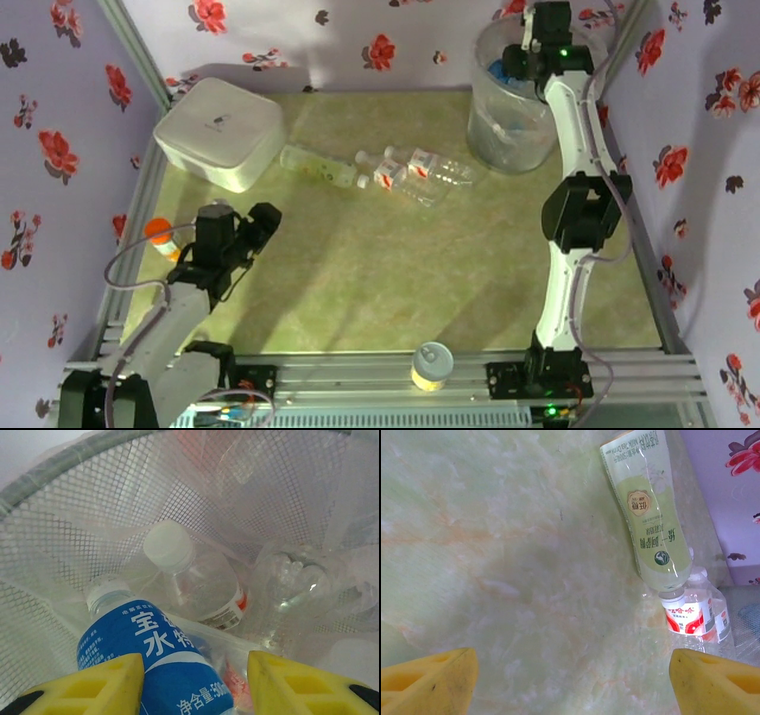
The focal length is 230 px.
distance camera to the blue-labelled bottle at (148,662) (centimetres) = 9.4
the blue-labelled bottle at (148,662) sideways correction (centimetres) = 1.9 to the left
